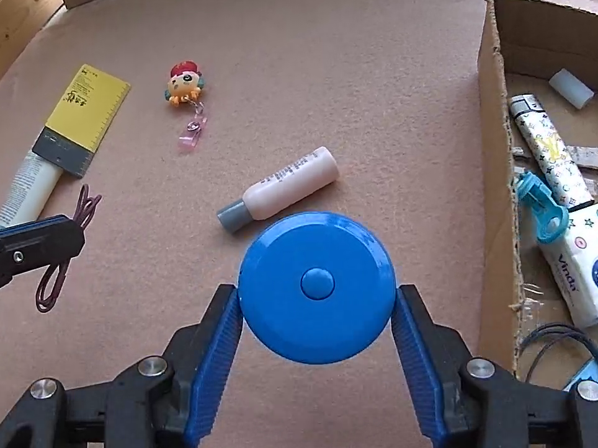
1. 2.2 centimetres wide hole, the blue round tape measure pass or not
Nope.
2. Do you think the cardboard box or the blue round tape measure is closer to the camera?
blue round tape measure
